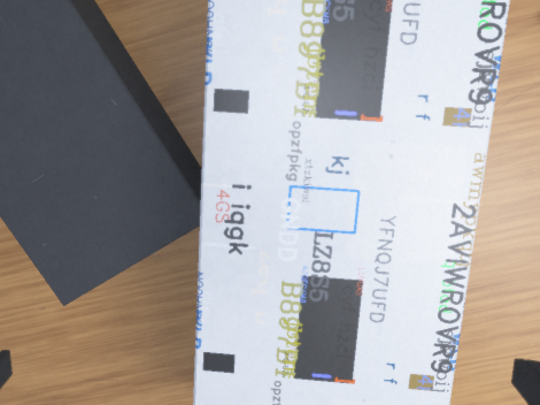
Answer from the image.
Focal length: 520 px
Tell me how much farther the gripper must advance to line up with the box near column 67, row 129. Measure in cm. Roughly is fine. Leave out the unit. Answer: 10
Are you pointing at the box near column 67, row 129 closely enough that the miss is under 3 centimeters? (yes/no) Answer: No
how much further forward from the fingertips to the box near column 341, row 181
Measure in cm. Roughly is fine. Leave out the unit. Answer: 6
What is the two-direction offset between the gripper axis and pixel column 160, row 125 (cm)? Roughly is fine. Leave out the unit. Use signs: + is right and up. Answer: (-4, 3)
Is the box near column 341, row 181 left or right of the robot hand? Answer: right
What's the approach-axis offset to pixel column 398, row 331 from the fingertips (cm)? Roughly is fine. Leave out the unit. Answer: 6
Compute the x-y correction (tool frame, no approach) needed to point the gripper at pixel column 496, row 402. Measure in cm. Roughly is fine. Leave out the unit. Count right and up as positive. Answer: (11, -10)
